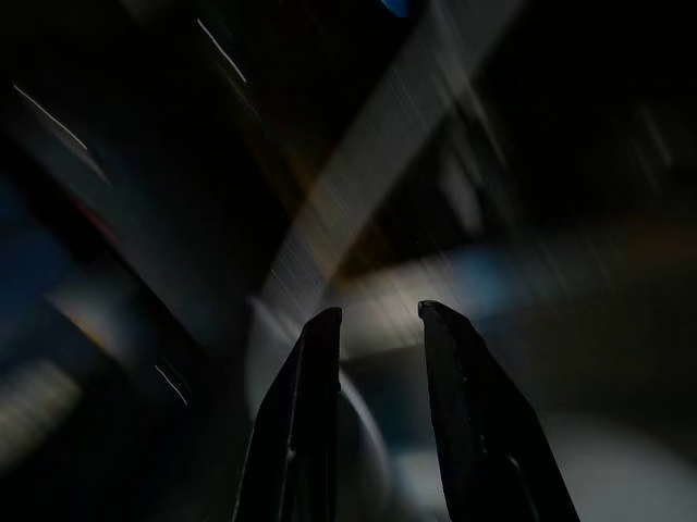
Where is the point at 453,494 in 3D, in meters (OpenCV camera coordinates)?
(0.018, 0.041, 0.074)

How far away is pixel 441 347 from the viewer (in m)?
0.09

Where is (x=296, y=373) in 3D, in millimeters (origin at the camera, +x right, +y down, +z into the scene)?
(-9, 22, 80)

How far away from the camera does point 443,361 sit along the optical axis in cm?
8.8

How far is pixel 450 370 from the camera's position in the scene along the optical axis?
0.08m

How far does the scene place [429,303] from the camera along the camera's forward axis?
10.7 centimetres

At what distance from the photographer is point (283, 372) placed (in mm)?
83

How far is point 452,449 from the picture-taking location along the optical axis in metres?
0.08

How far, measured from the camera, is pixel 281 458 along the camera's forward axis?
6.5 cm

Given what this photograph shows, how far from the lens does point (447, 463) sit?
79mm

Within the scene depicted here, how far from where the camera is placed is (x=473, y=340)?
3.49 inches

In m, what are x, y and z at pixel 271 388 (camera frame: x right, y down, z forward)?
(-0.014, 0.024, 0.079)
